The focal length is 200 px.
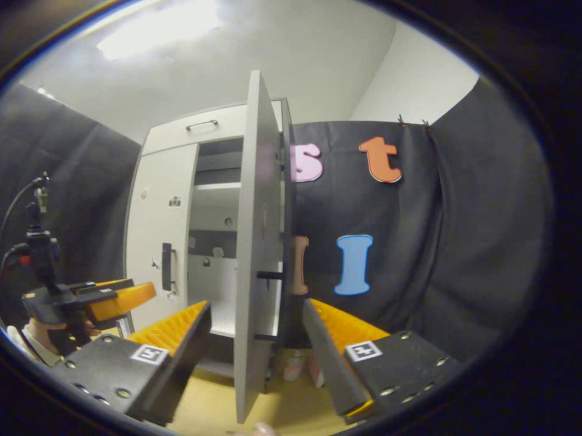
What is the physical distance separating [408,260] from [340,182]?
48.6 centimetres

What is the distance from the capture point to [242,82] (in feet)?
3.591

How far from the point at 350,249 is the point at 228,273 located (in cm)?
51.1

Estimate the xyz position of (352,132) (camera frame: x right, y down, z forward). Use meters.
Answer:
(0.329, -0.481, 0.865)

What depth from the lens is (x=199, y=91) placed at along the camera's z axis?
1094 millimetres

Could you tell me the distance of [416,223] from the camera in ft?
2.310

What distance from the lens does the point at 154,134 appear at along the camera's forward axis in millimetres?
525

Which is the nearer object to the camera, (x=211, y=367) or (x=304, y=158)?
(x=211, y=367)

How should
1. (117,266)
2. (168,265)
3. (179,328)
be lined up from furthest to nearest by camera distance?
(117,266) → (168,265) → (179,328)

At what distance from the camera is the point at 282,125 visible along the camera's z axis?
45.7 centimetres

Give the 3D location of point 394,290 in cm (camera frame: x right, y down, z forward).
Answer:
(45.7, 33.7, 69.4)

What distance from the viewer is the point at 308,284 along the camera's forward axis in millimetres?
801

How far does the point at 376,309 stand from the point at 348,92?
1.884 m

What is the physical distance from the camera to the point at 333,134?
35.30 inches

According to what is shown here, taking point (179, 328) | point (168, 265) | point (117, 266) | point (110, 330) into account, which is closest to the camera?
point (179, 328)

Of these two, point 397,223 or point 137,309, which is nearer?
point 137,309

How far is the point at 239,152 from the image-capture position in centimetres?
58.4

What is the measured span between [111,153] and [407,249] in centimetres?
166.5

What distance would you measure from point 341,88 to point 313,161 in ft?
3.767

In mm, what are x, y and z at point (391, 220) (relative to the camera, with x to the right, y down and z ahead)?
(432, 7, 747)

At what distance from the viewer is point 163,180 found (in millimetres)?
473

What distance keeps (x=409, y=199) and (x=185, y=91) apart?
5.575ft

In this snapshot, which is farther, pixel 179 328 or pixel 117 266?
pixel 117 266
